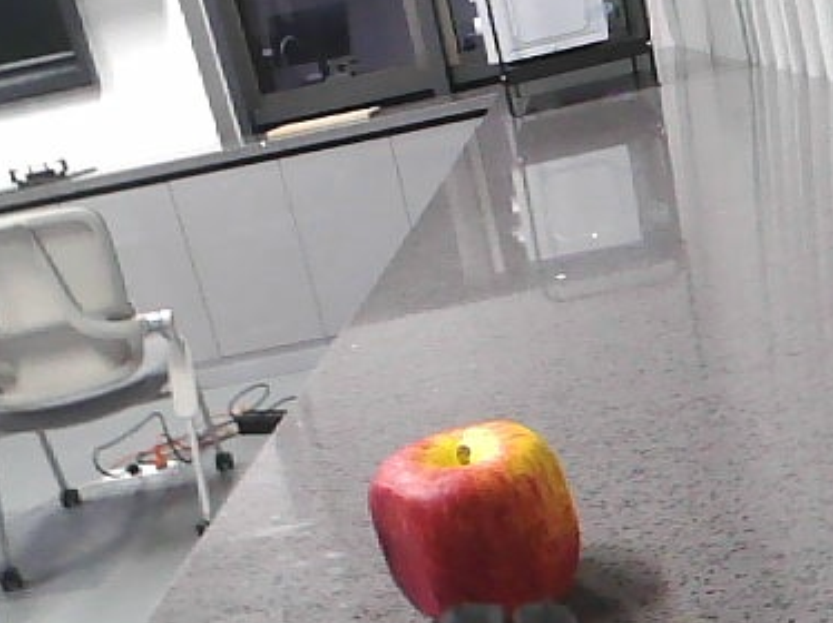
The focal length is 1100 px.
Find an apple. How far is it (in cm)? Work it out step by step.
Location: (473, 519)
Endpoints: (381, 548), (570, 495)
Size in the image = √((570 - 381)² + (548 - 495)²) = 196 px
True size ≈ 6.8 cm
Distance from the camera = focal length · true size / size in the image = 1100 · 6.8 / 196 = 38.2 cm
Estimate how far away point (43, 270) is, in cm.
260.6
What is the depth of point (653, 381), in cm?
58.1
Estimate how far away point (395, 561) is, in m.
0.383
